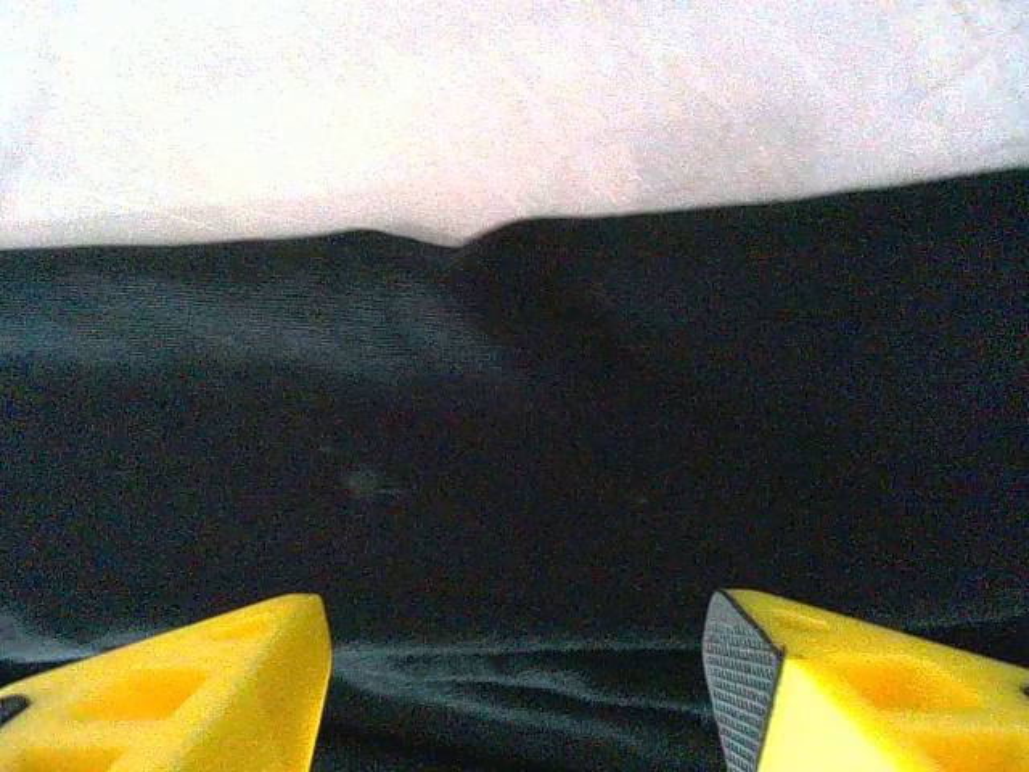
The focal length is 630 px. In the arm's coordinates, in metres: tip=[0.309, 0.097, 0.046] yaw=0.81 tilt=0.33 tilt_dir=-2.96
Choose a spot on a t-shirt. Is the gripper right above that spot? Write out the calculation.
T-shirt: at (563, 452)
Spot straight below the gripper: (560, 527)
Error right in the picture ~ 0.000 m
Error up in the picture ~ 0.015 m
Picture right, in the arm's axes = (cos(yaw), sin(yaw)) = (cos(0.81), sin(0.81)) = (0.689, 0.724)
Picture up, in the arm's axes = (-sin(yaw), cos(yaw)) = (-0.724, 0.689)
Move = error right * picture right + error up * picture up = 0.000 * (0.689, 0.724) + 0.015 * (-0.724, 0.689) = (-0.011, 0.010) m
Goal = tip + move = (0.309, 0.097) + (-0.011, 0.010) = (0.298, 0.107) m
Distance to move = sqrt((-0.011)**2 + 0.010**2) = 0.015 m
Lined up (within 0.02 m)? 0.015 < 0.02, so yes
